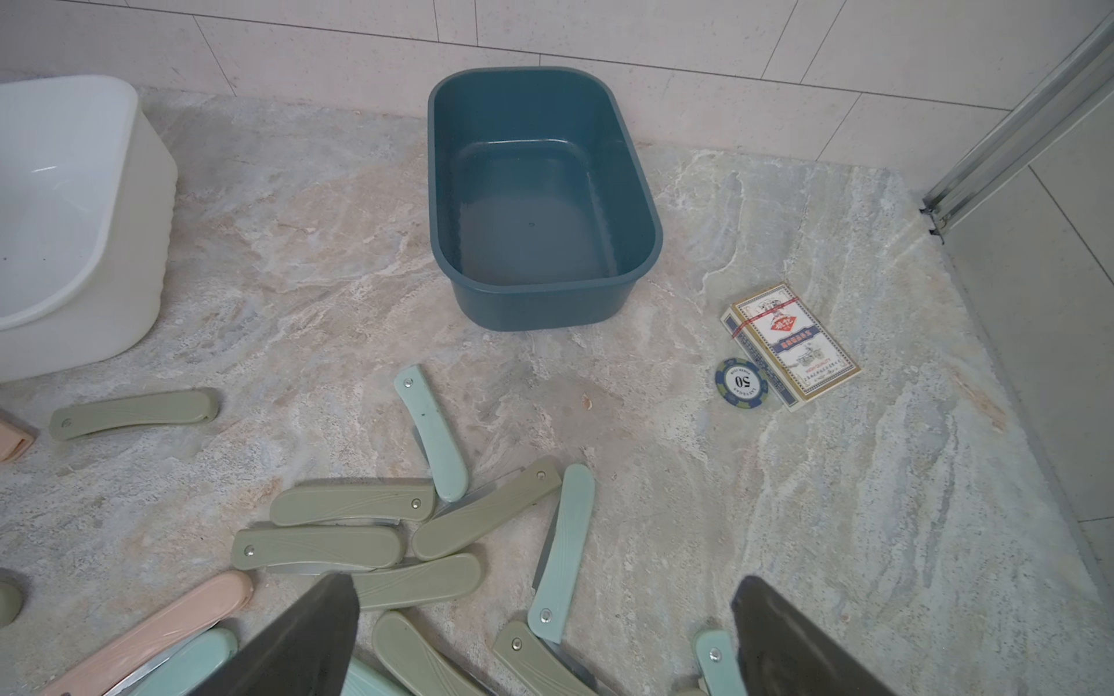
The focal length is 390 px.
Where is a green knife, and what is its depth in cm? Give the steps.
Location: (288, 549)
Endpoints: (232, 551), (403, 549)
Size in pixels = √((403 - 232)² + (551 - 549)²) = 171 px
True size ≈ 10.3 cm
Distance = focal length × true size / size in pixels = 390 × 10.3 / 171 = 23.5 cm
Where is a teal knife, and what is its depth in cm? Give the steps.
Location: (435, 438)
Endpoints: (407, 368), (459, 498)
Size in pixels = √((459 - 407)² + (498 - 368)²) = 140 px
True size ≈ 9.8 cm
Distance = focal length × true size / size in pixels = 390 × 9.8 / 140 = 27.3 cm
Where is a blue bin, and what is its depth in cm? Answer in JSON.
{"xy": [543, 216], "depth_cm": 37.3}
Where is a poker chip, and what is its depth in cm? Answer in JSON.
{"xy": [740, 383], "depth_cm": 30.4}
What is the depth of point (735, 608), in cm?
9.3
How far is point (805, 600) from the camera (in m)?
0.242
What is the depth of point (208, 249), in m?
0.341
